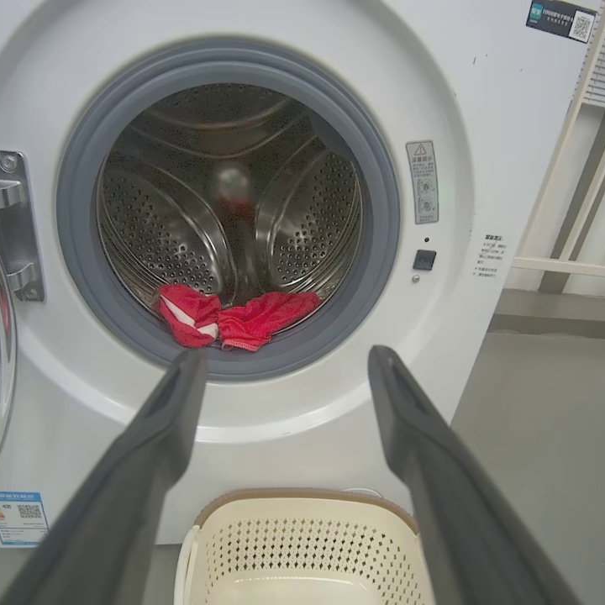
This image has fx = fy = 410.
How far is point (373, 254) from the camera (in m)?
0.426
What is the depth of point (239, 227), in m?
0.722
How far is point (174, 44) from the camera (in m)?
0.317
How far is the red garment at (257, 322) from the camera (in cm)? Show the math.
Actual size ~ 13.4 cm
Edges: (221, 337), (318, 298)
Size in the image = sqrt((318 - 221)**2 + (337 - 298)**2) = 105 px
Distance = focal length * actual size / size in the image = 410 * 13.4 / 105 = 52.3 cm
